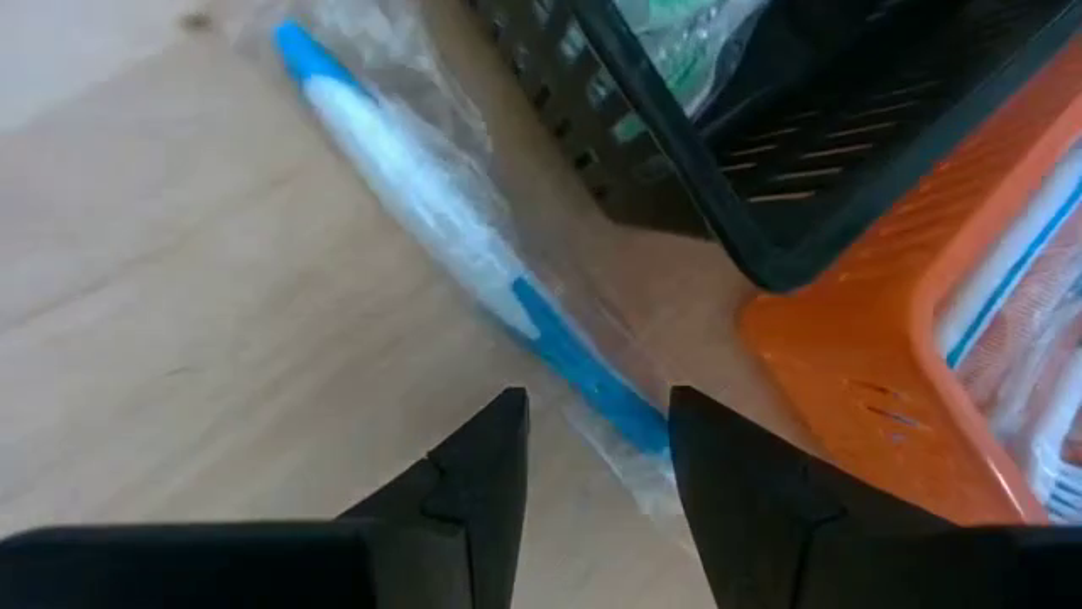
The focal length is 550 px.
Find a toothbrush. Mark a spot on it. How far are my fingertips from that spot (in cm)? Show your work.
Where the fingertips would meet: at (596, 405), depth ≈ 11.0 cm
Toothbrush: at (403, 171), depth ≈ 10.8 cm
Ahead = object depth - fingertip depth = 10.8 - 11.0 = -0.2 cm
Right of the fingertips ≈ -3.8 cm
Down from the fingertips ≈ -4.6 cm
Distance = sqrt(ahead^2 + right^2 + down^2) = sqrt((-0.2)^2 + (-3.8)^2 + (-4.6)^2) = 6.0 cm
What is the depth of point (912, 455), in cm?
11.1
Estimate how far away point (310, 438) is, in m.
0.10
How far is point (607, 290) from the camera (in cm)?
12.5
